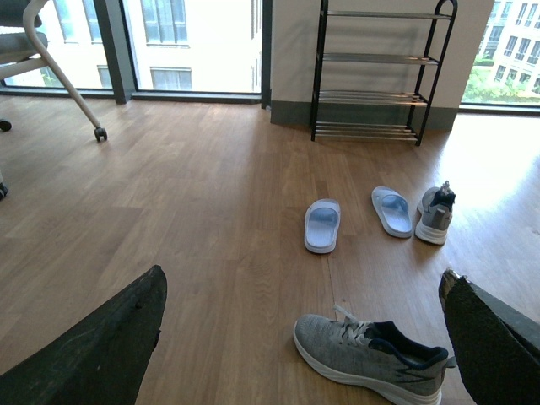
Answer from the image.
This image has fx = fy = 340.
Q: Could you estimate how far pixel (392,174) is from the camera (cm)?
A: Around 125.0 cm.
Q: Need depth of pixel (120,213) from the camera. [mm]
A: Around 1008 mm.
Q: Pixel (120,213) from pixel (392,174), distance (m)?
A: Around 0.949 m.
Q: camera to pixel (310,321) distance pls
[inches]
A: Around 24.8 in.
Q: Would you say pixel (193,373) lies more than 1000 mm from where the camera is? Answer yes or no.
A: No.
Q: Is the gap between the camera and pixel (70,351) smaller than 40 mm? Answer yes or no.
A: No.
